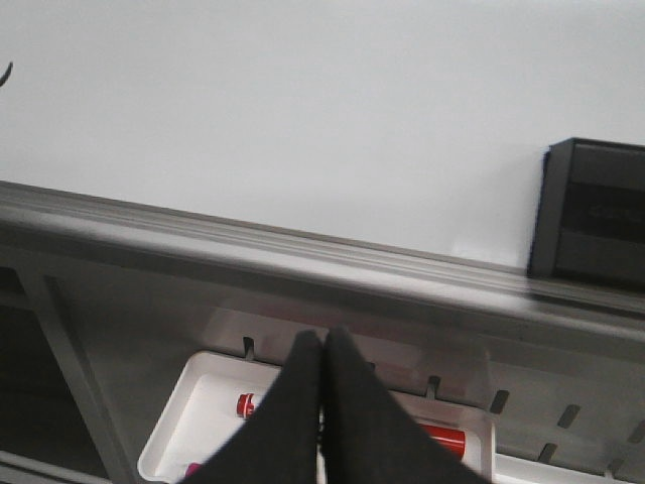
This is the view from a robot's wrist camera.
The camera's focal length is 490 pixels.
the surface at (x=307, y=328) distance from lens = 0.306m
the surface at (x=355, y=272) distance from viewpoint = 0.207m
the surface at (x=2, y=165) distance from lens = 0.243m
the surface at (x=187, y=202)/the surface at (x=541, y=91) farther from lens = The surface at (x=187, y=202)
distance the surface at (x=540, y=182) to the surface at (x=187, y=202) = 0.151m
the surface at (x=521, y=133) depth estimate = 0.197m
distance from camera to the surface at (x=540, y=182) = 0.196m
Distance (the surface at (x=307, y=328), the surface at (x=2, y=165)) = 0.184m
